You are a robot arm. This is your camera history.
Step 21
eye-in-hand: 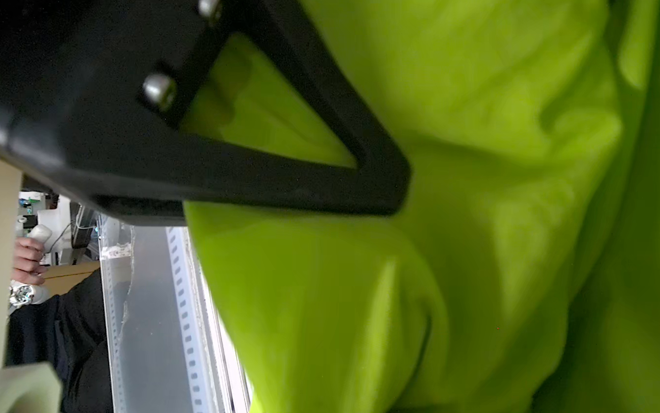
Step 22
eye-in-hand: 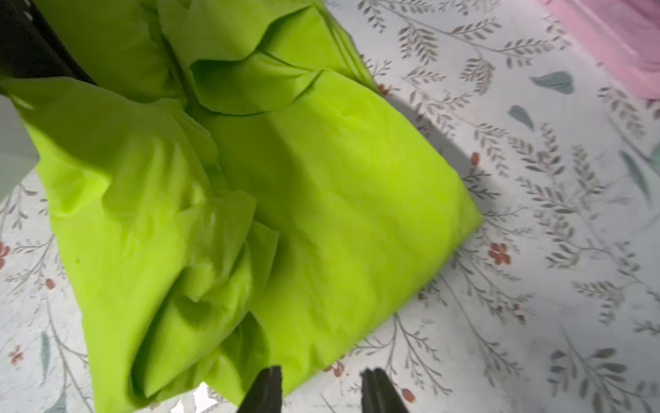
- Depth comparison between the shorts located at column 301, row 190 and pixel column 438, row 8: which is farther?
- pixel column 438, row 8
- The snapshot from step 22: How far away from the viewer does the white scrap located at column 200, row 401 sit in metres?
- around 0.213 m
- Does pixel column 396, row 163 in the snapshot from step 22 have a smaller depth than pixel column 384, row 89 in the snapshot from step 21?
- no
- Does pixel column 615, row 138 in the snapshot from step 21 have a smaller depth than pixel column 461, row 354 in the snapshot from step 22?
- yes
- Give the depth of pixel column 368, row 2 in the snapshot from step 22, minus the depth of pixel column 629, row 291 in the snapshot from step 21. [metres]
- 0.214 m
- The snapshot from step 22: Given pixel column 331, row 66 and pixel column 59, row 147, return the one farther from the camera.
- pixel column 331, row 66
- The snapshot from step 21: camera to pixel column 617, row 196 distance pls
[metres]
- around 0.071 m
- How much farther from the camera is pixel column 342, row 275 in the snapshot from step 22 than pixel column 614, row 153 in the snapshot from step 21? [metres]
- 0.145 m
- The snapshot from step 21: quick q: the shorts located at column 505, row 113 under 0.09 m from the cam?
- yes
